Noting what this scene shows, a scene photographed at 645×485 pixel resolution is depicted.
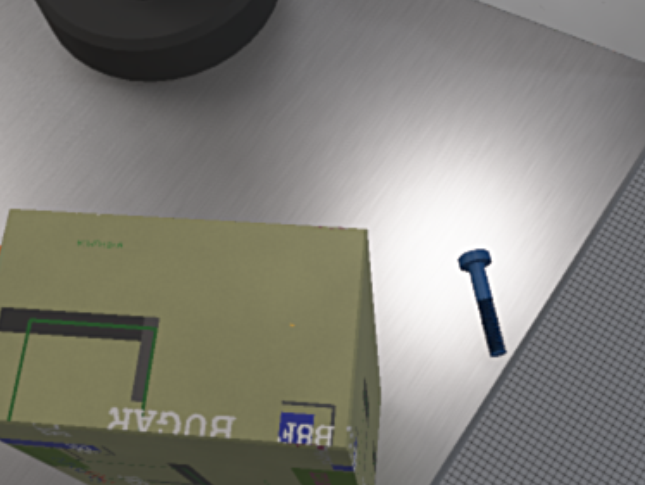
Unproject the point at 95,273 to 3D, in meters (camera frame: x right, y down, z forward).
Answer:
(-0.060, 0.008, 0.250)

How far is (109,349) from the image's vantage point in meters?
0.24

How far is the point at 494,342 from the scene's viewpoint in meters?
0.41

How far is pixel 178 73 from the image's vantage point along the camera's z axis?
48.0 cm

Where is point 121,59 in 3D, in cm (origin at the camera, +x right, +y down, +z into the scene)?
(-9.8, -8.9, 46.8)

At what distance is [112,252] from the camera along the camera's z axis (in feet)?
0.83

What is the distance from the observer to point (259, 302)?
0.24m

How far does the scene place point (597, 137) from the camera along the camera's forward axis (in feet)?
1.50

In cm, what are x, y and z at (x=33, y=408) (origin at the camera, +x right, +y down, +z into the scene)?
(-7.2, 4.1, 23.6)

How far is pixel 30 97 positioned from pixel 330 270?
0.990ft

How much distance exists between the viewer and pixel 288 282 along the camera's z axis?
24.4cm

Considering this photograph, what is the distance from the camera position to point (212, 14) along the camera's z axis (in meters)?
0.46

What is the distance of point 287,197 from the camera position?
458mm
